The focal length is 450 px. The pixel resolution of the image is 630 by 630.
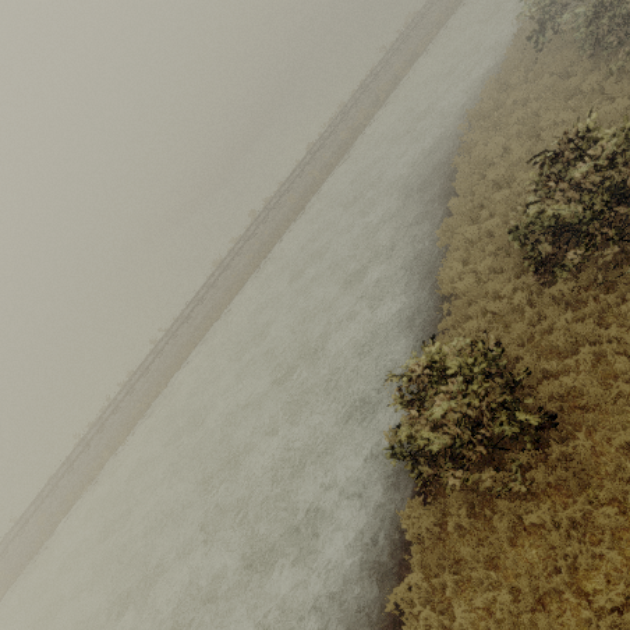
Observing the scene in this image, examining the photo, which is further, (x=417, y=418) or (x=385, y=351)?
(x=385, y=351)

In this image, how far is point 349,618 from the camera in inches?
369

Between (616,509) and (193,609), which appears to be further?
(193,609)

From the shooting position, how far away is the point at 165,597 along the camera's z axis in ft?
46.1

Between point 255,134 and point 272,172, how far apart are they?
25915 millimetres

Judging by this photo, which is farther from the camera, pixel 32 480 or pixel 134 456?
pixel 32 480

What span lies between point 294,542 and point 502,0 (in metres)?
32.7

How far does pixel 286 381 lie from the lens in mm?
17540

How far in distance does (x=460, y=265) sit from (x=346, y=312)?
17.3ft

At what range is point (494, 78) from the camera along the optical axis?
20552mm

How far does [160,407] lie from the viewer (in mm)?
24889

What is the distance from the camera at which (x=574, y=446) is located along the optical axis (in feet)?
28.0

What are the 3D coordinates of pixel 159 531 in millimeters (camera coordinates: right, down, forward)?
(-6131, 8521, 16796)

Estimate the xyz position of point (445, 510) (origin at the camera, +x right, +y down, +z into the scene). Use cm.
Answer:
(274, 418, 941)

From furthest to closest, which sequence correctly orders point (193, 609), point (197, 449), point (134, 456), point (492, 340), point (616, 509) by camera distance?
1. point (134, 456)
2. point (197, 449)
3. point (193, 609)
4. point (492, 340)
5. point (616, 509)

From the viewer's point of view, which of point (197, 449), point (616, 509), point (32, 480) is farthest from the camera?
point (32, 480)

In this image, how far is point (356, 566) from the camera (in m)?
10.1

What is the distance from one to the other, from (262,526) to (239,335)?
12134mm
